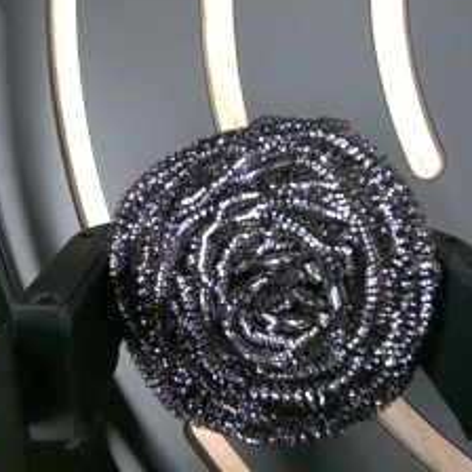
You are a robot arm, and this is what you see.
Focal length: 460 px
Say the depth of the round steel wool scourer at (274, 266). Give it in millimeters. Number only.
62
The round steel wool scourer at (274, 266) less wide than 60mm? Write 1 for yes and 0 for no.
1
